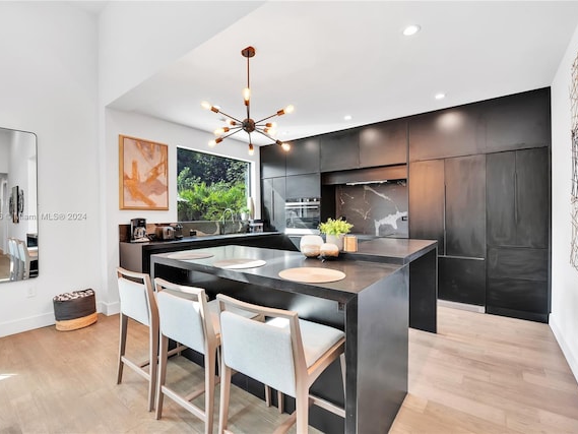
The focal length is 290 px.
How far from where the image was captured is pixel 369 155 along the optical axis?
14.4ft

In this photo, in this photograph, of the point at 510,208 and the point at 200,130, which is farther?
the point at 200,130

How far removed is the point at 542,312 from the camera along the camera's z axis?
3.25 m

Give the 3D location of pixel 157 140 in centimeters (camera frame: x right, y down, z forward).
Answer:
(-186, -108, 402)

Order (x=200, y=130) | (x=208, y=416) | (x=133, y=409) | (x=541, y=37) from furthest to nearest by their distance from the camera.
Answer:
(x=200, y=130) → (x=541, y=37) → (x=133, y=409) → (x=208, y=416)

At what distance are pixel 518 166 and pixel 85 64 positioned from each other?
17.2 feet

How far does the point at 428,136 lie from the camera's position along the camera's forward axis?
3.89 metres

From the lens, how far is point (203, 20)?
7.40 ft

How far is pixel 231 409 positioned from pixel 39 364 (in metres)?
1.77

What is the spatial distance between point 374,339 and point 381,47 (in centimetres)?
222

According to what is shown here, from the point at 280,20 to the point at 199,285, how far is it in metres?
2.10

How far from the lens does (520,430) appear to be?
1.66m

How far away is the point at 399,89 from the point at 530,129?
1513 mm

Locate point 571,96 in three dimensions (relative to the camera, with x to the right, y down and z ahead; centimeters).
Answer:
(224, -96, 236)

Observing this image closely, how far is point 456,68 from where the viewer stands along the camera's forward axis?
8.97ft

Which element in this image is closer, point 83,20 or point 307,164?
point 83,20

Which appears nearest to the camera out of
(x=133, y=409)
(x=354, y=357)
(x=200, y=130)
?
(x=354, y=357)

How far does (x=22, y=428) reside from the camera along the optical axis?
1.63 meters

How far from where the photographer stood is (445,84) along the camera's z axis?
3076 millimetres

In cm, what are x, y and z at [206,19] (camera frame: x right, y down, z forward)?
(-65, -154, 223)

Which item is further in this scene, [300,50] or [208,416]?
[300,50]

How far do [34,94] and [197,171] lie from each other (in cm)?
220

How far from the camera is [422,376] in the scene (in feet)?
7.20
